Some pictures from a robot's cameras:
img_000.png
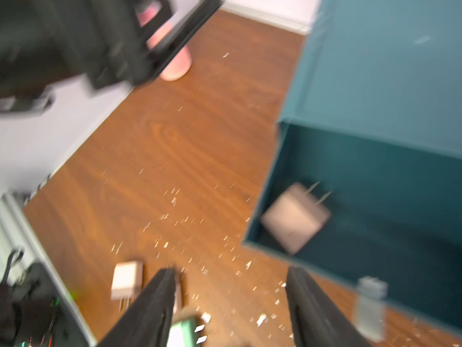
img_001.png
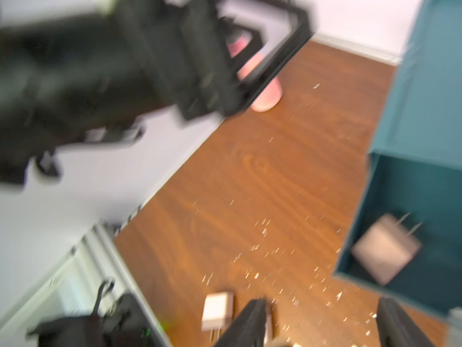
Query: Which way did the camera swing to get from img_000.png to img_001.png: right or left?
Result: left
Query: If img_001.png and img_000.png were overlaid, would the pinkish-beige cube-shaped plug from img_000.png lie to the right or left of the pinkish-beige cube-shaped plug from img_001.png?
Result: left
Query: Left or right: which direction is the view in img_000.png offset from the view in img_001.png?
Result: right
